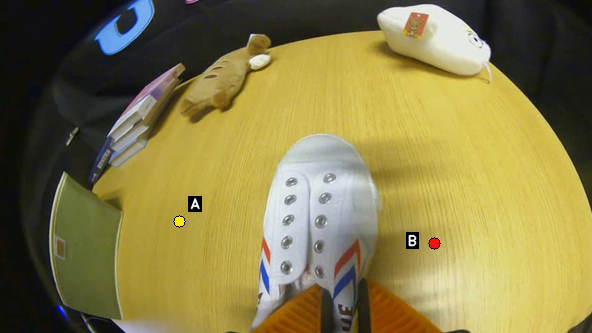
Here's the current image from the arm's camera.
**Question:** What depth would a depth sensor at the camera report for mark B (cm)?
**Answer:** 14.2

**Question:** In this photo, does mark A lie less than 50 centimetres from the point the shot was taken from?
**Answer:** yes

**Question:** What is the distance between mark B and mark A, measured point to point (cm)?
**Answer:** 30.6

